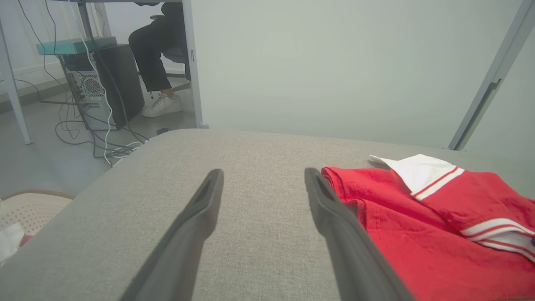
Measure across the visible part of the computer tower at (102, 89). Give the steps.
Real size ≈ 44.7 cm
Edges: (73, 96), (139, 81)
Apparent size = √((139 - 73)² + (96 - 81)²) = 68 px
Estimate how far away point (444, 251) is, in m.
0.221
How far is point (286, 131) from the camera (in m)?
0.818
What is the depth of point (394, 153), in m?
0.423
